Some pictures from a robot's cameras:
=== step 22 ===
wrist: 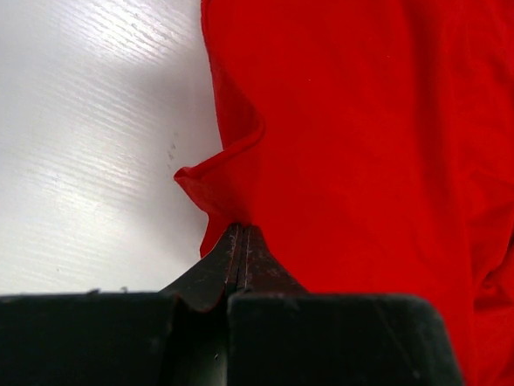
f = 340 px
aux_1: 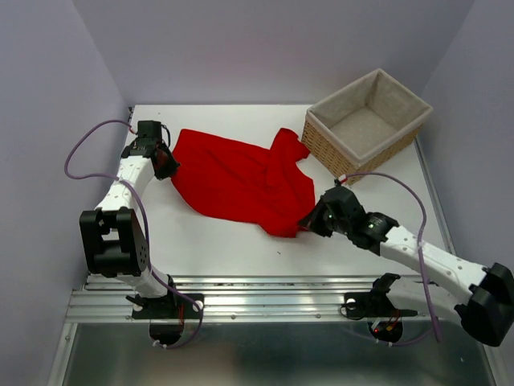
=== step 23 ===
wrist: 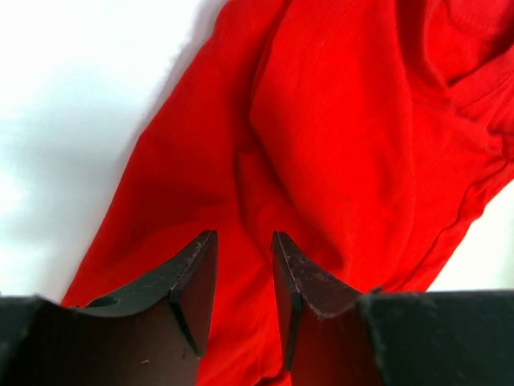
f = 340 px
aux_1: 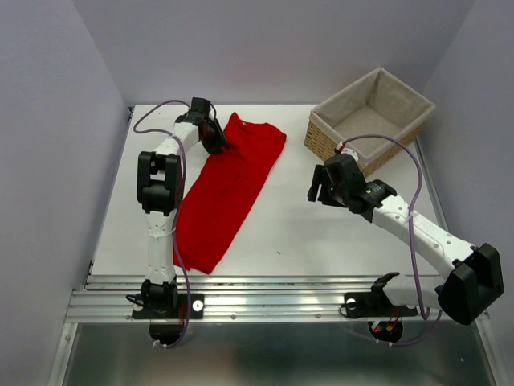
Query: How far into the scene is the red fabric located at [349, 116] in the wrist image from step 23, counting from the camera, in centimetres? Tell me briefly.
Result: Depth: 17.2 cm.
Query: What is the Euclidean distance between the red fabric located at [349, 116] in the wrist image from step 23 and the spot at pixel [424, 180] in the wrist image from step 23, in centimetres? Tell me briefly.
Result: Roughly 8.0 cm in a straight line.
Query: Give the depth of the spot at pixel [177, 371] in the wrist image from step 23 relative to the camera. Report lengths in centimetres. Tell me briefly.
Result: Maybe 7.7 cm.
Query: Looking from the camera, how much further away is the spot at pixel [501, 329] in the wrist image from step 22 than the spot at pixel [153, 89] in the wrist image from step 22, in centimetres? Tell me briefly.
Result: About 14.7 cm.
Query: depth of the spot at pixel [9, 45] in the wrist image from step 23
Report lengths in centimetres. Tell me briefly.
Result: Around 10.7 cm.
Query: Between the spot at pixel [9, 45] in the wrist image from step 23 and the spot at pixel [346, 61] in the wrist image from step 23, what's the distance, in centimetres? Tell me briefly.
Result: Looks like 13.3 cm.
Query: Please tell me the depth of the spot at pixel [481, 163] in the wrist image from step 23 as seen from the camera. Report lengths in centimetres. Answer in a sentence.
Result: I'd say 23.3 cm.
